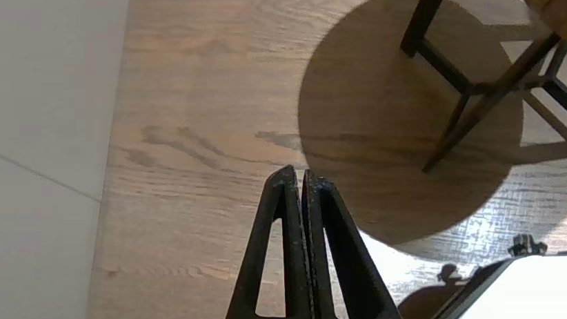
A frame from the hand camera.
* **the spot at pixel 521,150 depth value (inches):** 31.3
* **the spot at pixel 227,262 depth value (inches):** 30.9
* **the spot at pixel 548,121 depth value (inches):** 31.8
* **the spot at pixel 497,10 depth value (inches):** 34.6
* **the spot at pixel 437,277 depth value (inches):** 29.3
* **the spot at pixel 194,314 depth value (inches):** 30.0
